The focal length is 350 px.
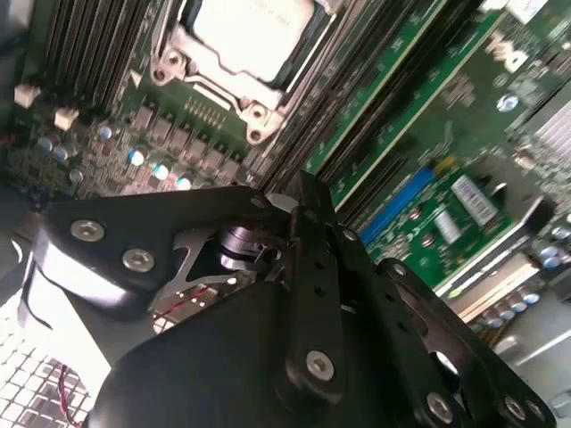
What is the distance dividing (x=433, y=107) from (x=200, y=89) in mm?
115

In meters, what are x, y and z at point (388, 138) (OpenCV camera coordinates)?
(0.049, -0.034, 0.167)

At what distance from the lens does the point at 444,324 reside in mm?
104

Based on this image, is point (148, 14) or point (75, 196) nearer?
point (148, 14)

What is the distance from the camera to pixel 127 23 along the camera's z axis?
0.539 feet

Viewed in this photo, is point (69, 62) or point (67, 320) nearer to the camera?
point (67, 320)

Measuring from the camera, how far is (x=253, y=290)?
8.5 centimetres

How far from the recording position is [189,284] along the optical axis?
0.101 metres

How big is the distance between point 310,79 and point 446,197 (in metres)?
0.085

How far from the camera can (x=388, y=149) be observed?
16.7cm

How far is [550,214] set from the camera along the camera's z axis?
0.124 meters

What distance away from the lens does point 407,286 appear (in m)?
0.114

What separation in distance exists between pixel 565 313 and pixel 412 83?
0.169m

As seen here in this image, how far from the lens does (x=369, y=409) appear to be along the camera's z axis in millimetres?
67

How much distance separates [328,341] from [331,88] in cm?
13.2

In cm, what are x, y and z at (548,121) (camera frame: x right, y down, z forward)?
(12.1, -4.1, 16.0)

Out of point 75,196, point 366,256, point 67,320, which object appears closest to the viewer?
point 67,320

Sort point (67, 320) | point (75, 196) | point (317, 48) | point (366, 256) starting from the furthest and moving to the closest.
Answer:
point (75, 196) > point (317, 48) > point (366, 256) > point (67, 320)

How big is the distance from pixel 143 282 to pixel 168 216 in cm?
2.5

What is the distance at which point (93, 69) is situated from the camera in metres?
0.175

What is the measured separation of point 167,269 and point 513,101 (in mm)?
175

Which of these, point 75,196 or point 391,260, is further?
point 75,196

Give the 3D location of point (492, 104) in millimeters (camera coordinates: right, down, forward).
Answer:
(101, -52, 170)
